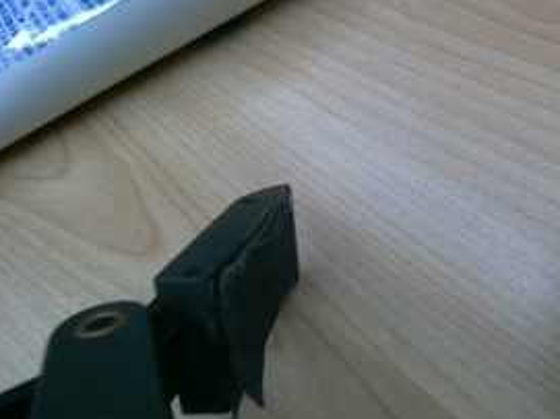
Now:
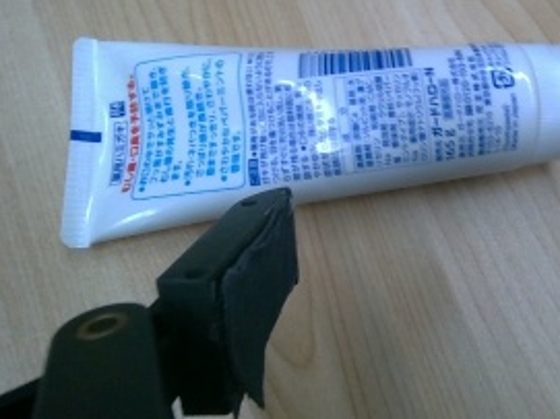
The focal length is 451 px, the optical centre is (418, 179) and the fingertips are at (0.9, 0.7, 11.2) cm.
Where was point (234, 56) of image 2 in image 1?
out of view
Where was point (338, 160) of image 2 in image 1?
[63, 11]
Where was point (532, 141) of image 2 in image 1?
out of view
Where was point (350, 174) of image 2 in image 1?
[89, 22]
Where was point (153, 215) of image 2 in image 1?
out of view
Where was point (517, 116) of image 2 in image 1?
out of view
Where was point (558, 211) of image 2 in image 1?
[376, 4]
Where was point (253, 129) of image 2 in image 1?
out of view
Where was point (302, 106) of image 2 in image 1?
out of view
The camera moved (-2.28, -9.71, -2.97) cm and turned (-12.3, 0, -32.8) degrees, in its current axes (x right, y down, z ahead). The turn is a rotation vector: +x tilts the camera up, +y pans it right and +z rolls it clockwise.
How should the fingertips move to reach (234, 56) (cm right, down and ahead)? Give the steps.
In image 1: out of view, so can't triangulate
Estimated depth ≈ 12.7 cm
Right of the camera = (x − centre x) × depth ÷ focal length = (234 − 418) × 12.7 ÷ 451 = -5.2 cm
Down from the camera = (y − centre y) × depth ÷ focal length = (56 − 179) × 12.7 ÷ 451 = -3.5 cm
From the fingertips = (right, down, depth) − fingertips = (-5.2, -3.5, 12.7) − (0.9, 0.7, 11.2) = (-6.1, -4.2, 1.5) cm
Would closing now pinch that exact spot? no
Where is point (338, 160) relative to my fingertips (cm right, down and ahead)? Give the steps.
In image 1: (63, 11)
Lens distortion: small
With the camera's turn undone = (63, 11) rotated by (12.3, 0, 32.8) degrees = (206, -311)
Parallax in y = -311 − 160 = -471 px
Pixels from centre = -311 − 179 = -490 px
Depth = (focal length × move down − pixels from centre × move ahead) ÷ parallax = (451 × (-9.71) − (-490) × (-2.97)) ÷ (-471) = (-4379.21 − 1455.3) ÷ (-471) = -5834.51 ÷ (-471) = 12.4 cm
Right of the camera = (x − centre x) × depth ÷ focal length = (338 − 418) × 12.4 ÷ 451 = -2.2 cm
Down from the camera = (y − centre y) × depth ÷ focal length = (160 − 179) × 12.4 ÷ 451 = -0.5 cm
From the fingertips = (right, down, depth) − fingertips = (-2.2, -0.5, 12.4) − (0.9, 0.7, 11.2) = (-3.1, -1.2, 1.2) cm
Would closing now pinch that exact spot? maybe
